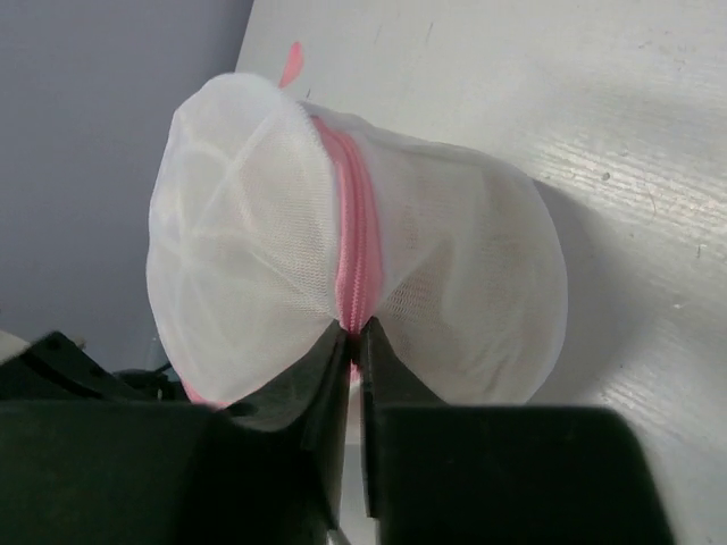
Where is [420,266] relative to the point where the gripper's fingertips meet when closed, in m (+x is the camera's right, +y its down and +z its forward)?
(0.022, -0.020, 0.003)

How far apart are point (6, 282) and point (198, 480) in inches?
29.32

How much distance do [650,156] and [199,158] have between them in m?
0.20

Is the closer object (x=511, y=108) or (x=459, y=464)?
(x=459, y=464)

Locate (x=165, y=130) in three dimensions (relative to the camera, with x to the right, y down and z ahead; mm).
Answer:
(-293, -198, 627)

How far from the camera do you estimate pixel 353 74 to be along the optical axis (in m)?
0.40

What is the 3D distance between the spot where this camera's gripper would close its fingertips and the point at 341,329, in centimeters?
2.1

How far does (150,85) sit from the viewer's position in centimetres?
59.5

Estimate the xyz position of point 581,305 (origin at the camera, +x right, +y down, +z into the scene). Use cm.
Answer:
(10.8, 1.9, 23.1)

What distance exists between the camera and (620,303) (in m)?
0.22

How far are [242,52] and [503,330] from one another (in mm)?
558

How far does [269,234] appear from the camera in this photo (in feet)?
0.50

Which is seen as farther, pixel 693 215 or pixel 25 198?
pixel 25 198

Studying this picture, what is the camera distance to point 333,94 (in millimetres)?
419

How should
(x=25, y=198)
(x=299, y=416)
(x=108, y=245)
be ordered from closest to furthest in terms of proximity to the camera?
(x=299, y=416)
(x=25, y=198)
(x=108, y=245)

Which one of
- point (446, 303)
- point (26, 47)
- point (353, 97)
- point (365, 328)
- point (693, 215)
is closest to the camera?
point (365, 328)

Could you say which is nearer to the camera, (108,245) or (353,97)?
(353,97)

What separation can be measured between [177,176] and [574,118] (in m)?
0.20

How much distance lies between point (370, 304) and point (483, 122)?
0.20 meters

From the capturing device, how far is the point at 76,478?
1.21 inches

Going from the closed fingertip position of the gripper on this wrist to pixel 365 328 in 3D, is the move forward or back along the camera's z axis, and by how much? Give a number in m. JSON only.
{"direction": "back", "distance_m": 0.019}

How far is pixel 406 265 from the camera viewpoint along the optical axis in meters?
0.15

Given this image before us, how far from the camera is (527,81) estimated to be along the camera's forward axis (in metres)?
0.27

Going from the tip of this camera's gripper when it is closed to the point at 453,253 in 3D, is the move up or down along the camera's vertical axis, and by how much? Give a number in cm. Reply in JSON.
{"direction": "up", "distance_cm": 2.4}

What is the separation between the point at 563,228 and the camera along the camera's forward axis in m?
0.24

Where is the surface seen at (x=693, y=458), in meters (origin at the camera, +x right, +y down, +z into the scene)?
(0.138, 0.081, 0.189)

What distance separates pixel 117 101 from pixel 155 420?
0.68 metres
